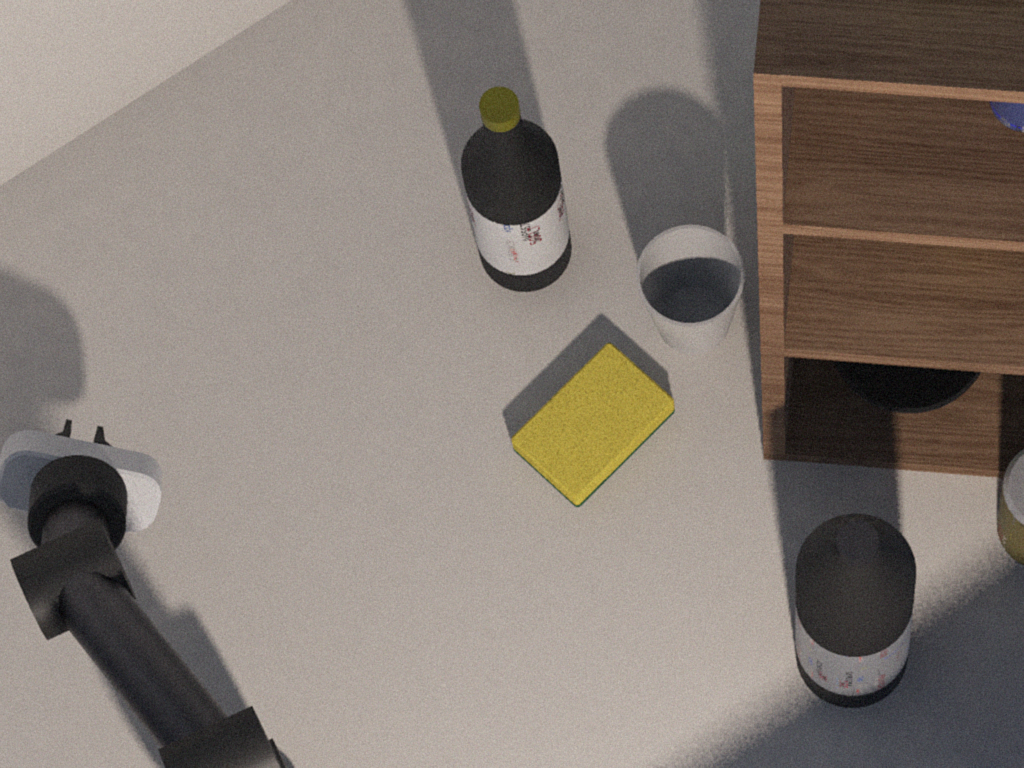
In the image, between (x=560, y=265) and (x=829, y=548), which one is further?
(x=560, y=265)

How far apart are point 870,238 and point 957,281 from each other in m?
0.254

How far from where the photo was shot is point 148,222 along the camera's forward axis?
3219 mm

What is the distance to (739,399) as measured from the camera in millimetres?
3134

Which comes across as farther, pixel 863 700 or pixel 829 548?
pixel 863 700

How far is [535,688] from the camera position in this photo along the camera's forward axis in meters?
3.068

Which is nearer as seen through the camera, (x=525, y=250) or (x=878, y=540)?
(x=878, y=540)

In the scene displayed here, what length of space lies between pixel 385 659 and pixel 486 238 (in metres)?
0.342

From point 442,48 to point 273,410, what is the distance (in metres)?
0.343

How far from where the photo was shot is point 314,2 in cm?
327.3

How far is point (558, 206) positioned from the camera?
10.029 feet

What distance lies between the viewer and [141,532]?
313.3 centimetres

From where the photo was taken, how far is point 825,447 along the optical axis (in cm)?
309.8

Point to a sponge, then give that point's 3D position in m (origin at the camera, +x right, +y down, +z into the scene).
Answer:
(593, 424), at (0.065, 0.032, 3.108)

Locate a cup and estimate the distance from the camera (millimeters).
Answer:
(691, 286), 3163 millimeters

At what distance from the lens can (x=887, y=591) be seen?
2.809m

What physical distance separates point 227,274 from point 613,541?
39.3cm

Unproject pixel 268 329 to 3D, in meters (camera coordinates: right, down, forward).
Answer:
(-0.199, -0.044, 3.181)

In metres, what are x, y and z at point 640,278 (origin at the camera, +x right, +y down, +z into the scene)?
(0.101, -0.083, 3.069)
